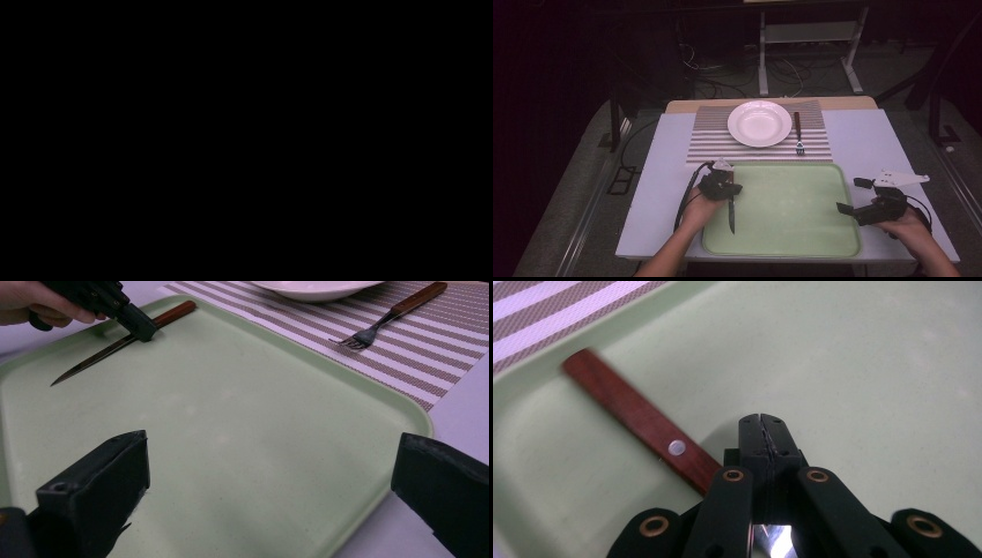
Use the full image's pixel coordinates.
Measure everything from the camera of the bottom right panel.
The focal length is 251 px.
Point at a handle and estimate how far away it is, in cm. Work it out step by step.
Position in the image: (644, 420)
Endpoints: (632, 431), (654, 406)
Size in the image = √((654 - 632)² + (431 - 406)²) = 33 px
Actual size ≈ 1.4 cm
Distance = focal length × actual size / size in the image = 251 × 1.4 / 33 = 10.6 cm
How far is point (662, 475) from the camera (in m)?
0.101
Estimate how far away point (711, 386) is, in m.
0.121
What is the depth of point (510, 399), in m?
0.101
